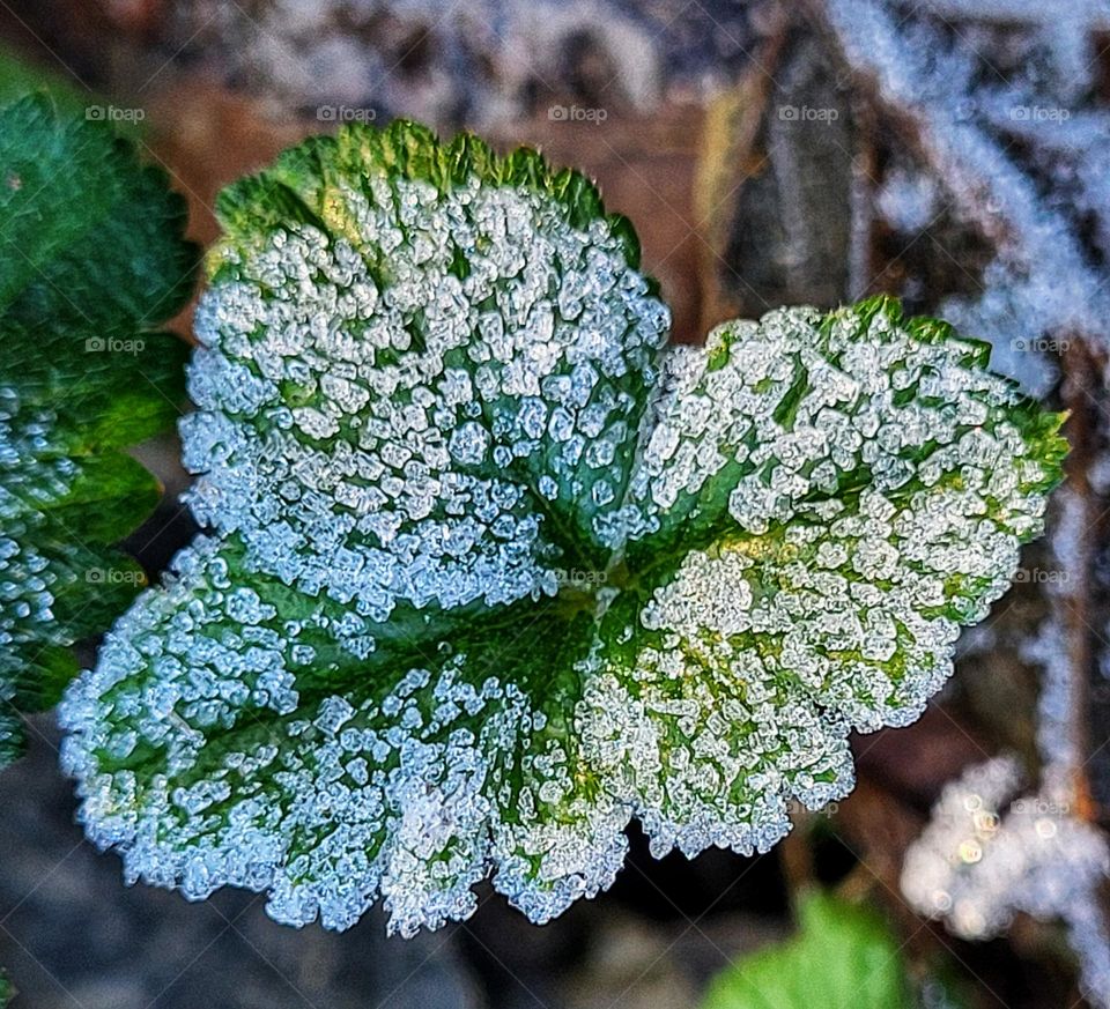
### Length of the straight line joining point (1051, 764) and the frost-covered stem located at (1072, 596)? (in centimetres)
0.8 cm.

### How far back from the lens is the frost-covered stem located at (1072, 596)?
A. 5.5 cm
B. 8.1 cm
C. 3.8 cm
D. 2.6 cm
B

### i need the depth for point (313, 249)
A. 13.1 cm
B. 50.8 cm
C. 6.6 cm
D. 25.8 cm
C

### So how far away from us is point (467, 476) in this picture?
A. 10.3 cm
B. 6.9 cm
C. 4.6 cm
B

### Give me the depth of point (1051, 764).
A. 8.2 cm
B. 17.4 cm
A

